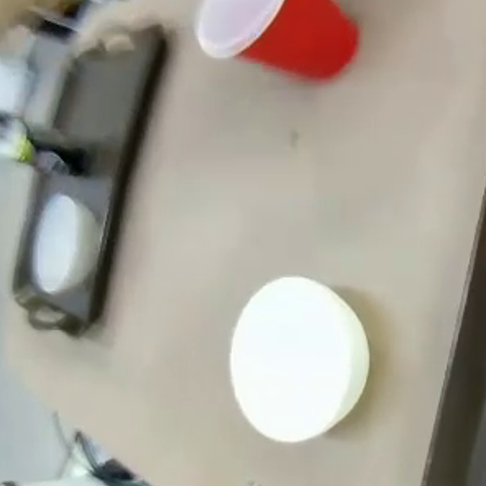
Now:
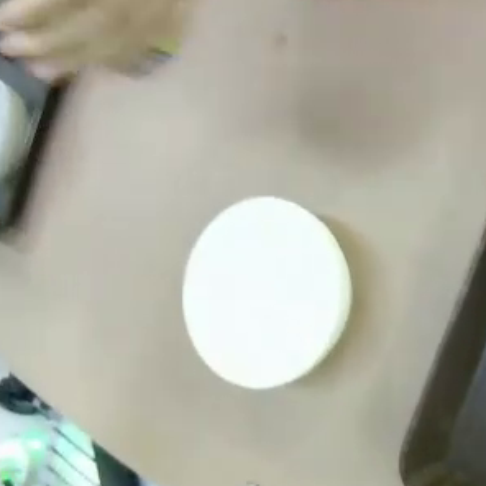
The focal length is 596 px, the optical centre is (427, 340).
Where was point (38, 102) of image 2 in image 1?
[104, 213]
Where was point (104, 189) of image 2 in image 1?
[167, 284]
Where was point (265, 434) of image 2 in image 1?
[315, 484]
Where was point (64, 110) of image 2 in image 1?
[128, 218]
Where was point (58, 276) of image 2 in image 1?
[137, 364]
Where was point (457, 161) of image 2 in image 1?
[446, 218]
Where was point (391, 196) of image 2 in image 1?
[396, 258]
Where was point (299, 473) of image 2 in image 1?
out of view
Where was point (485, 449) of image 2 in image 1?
out of view
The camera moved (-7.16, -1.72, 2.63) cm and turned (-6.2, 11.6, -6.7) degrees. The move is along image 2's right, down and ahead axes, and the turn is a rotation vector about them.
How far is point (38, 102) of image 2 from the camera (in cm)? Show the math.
Same point in image 1: (104, 213)
Lens distortion: too large to triangulate
Depth ≈ 48.6 cm
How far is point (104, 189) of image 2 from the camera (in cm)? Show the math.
Same point in image 1: (167, 284)
Lens distortion: too large to triangulate
Depth ≈ 45.2 cm
